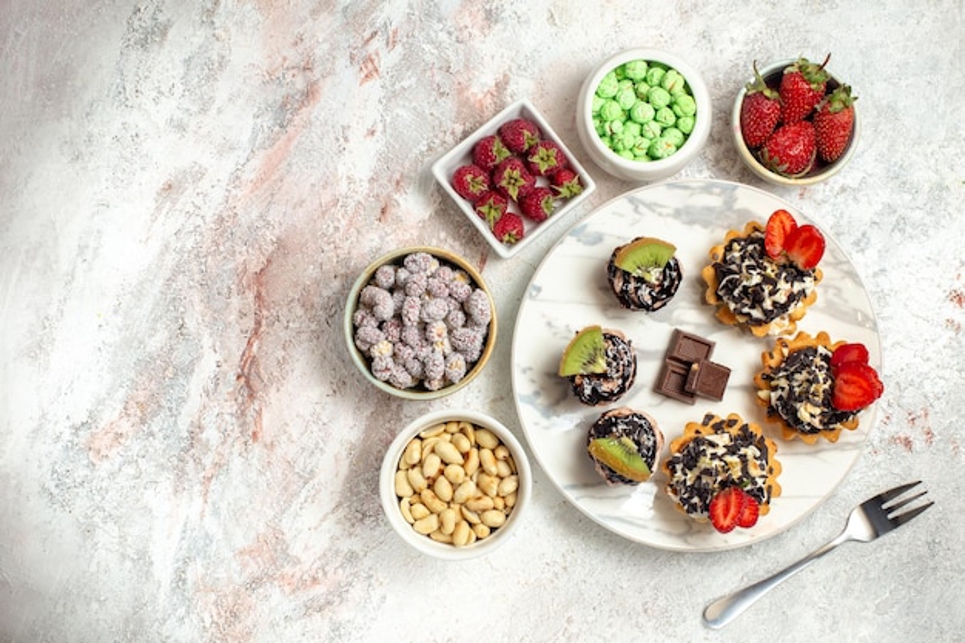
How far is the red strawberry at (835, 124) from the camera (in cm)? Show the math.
Edge pixels: (837, 87), (835, 162)
True size ≈ 5.5 cm
Size in the image = sqrt((837 - 835)^2 + (162 - 87)^2) = 75 px
Focal length ≈ 1310 px
Distance = focal length * true size / size in the image = 1310 * 5.5 / 75 = 96.1 cm
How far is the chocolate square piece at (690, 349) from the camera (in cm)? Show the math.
Edge pixels: (669, 342), (711, 356)
True size ≈ 3.2 cm
Size in the image = sqrt((711 - 669)^2 + (356 - 342)^2) = 44 px
Distance = focal length * true size / size in the image = 1310 * 3.2 / 44 = 95.3 cm
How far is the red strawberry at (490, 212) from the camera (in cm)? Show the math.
Edge pixels: (480, 196), (501, 217)
True size ≈ 2.1 cm
Size in the image = sqrt((501 - 480)^2 + (217 - 196)^2) = 30 px
Distance = focal length * true size / size in the image = 1310 * 2.1 / 30 = 91.7 cm
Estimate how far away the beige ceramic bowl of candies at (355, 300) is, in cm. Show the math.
Edge pixels: (342, 323), (497, 323)
True size ≈ 11.1 cm
Size in the image = 497 - 342 = 155 px
Distance = focal length * true size / size in the image = 1310 * 11.1 / 155 = 93.8 cm
